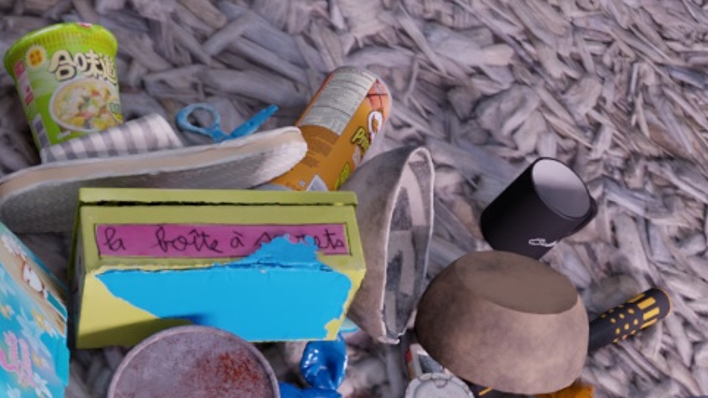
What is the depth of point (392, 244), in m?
1.167
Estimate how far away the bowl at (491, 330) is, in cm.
124.2
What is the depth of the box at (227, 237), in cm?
106.3
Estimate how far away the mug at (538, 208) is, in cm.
139.8
